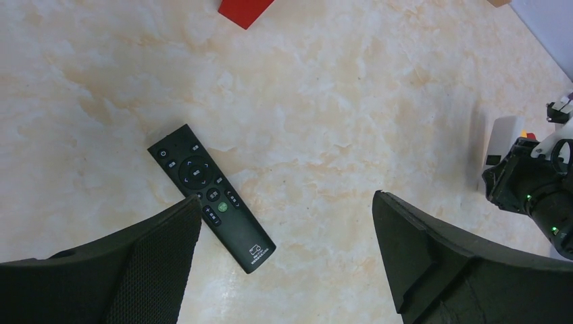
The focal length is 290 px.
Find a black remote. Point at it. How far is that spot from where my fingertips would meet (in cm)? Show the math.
Where the fingertips would meet: at (291, 200), depth ~ 14.9 cm
Black remote: at (180, 153), depth ~ 25.0 cm
Forward = object depth - fingertip depth = 25.0 - 14.9 = 10.1 cm
Right of the fingertips ~ -9.5 cm
Down from the fingertips ~ -2.7 cm
Distance = sqrt(forward**2 + right**2 + down**2) = sqrt(10.1**2 + (-9.5)**2 + (-2.7)**2) = 14.1 cm
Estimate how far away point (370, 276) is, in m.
0.38
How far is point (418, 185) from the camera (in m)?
0.43
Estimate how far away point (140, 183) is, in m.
0.25
